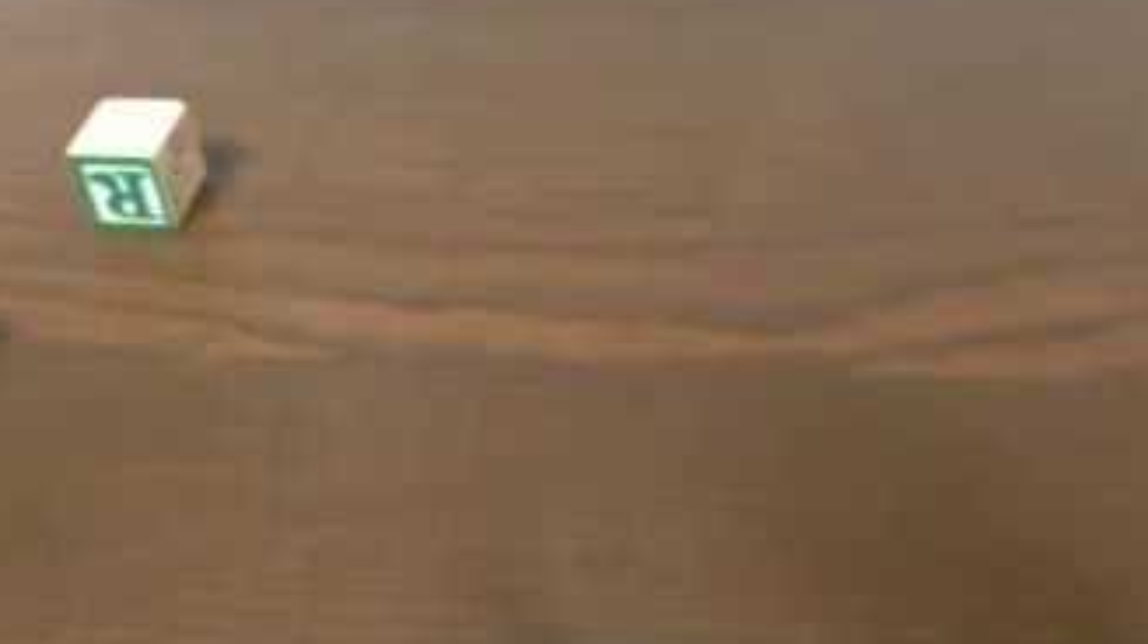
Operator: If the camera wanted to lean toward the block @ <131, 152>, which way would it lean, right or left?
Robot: left
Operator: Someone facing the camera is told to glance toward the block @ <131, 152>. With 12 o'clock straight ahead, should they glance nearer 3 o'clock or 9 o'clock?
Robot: 3 o'clock
